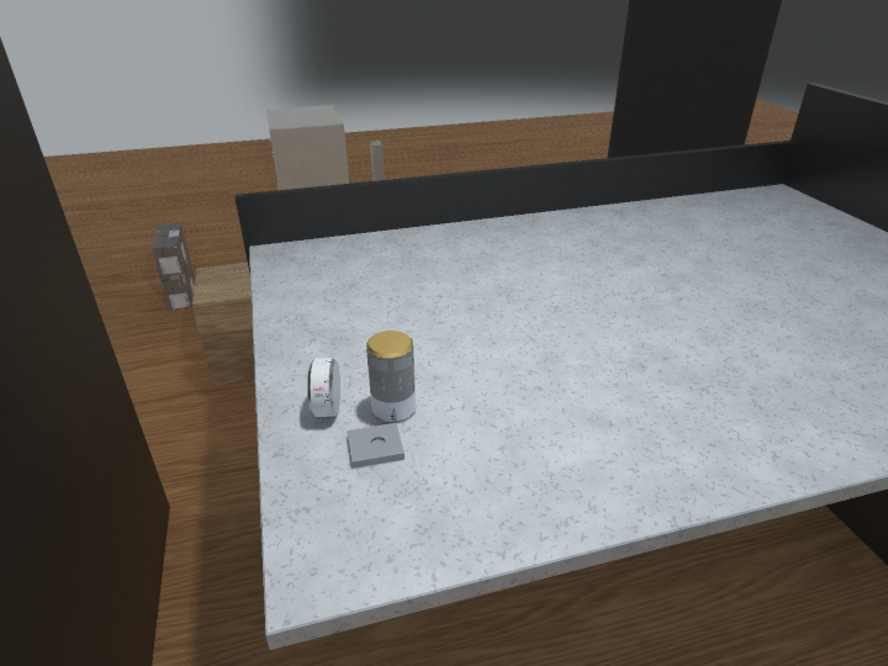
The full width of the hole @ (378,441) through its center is 2.0cm.
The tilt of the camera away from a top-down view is 57°.
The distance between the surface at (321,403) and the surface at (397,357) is 13.1cm.
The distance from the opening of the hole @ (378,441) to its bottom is 0.5cm.
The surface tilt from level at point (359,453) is 1°.
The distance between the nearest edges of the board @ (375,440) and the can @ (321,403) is 3.4cm.
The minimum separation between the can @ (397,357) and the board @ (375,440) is 1.1cm.
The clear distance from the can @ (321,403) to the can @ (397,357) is 4.9cm.
